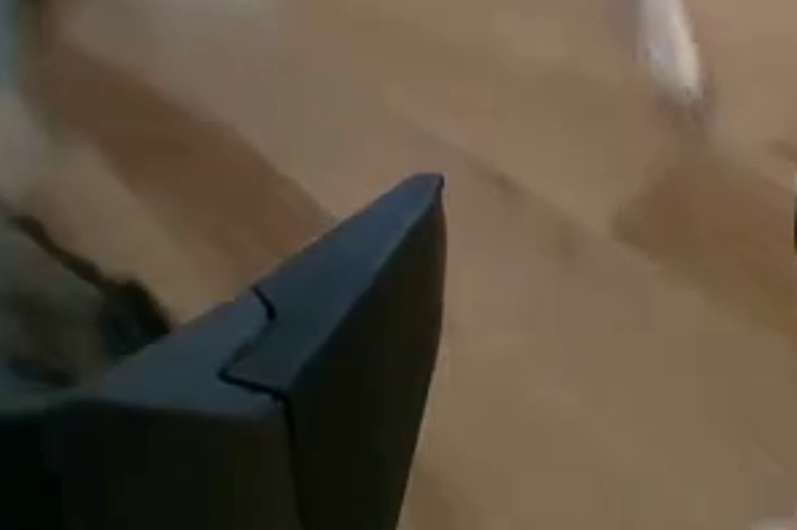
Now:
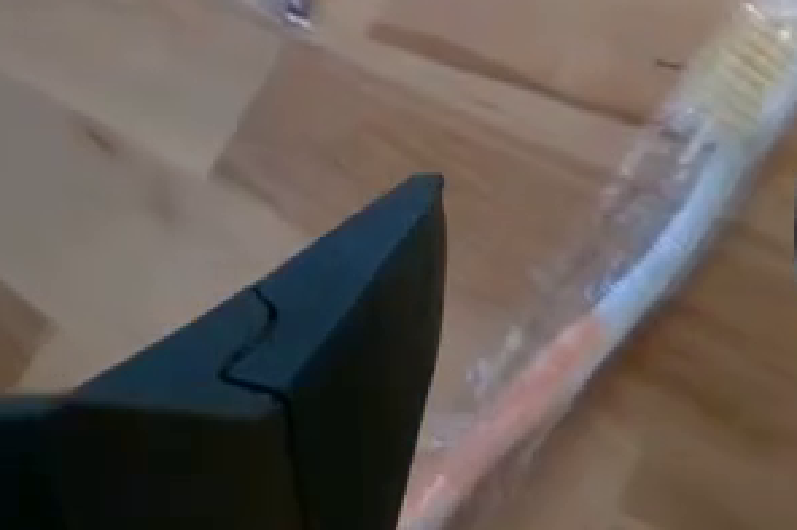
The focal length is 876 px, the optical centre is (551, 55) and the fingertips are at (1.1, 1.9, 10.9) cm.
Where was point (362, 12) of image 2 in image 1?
[762, 131]
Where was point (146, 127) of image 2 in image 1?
[548, 185]
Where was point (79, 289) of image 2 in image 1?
[480, 300]
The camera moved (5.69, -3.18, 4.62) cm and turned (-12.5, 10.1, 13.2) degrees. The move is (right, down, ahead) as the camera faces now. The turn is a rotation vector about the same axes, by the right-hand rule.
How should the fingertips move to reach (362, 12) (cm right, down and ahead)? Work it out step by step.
Match in image 1: (762, 131)
Lens distortion: small
Corrected for the turn = (762, 131) rotated by (12.5, -10.1, -13.2) degrees = (595, -91)
Disparity in x = 595 − 362 = 233 px
Pixels from centre = 595 − 551 = 44 px
Depth = (focal length × move right − pixels from centre × move ahead) / disparity = (876 × 5.69 − 44 × 4.62) / 233 = (4984.44 − 203.28) / 233 = 4781.16 / 233 = 20.5 cm
Right of the camera = (x − centre x) × depth / focal length = (362 − 551) × 20.5 / 876 = -4.4 cm
Down from the camera = (y − centre y) × depth / focal length = (12 − 55) × 20.5 / 876 = -1.0 cm
From the fingertips = (right, down, depth) − fingertips = (-4.4, -1.0, 20.5) − (1.1, 1.9, 10.9) = (-5.5, -2.9, 9.6) cm
Would the fingertips close on that exact spot? no
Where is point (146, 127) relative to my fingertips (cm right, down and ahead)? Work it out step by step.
Match in image 1: (548, 185)
Lens distortion: small
Corrected for the turn = (548, 185) rotated by (12.5, -10.1, -13.2) degrees = (401, 10)
Disparity in x = 401 − 146 = 255 px
Pixels from centre = 401 − 551 = -150 px
Depth = (focal length × move right − pixels from centre × move ahead) / disparity = (876 × 5.69 − (-150) × 4.62) / 255 = (4984.44 − (-693)) / 255 = 5677.44 / 255 = 22.3 cm
Right of the camera = (x − centre x) × depth / focal length = (146 − 551) × 22.3 / 876 = -10.3 cm
Down from the camera = (y − centre y) × depth / focal length = (127 − 55) × 22.3 / 876 = 1.8 cm
From the fingertips = (right, down, depth) − fingertips = (-10.3, 1.8, 22.3) − (1.1, 1.9, 10.9) = (-11.4, -0.1, 11.4) cm
Would the fingertips close on that exact spot? no
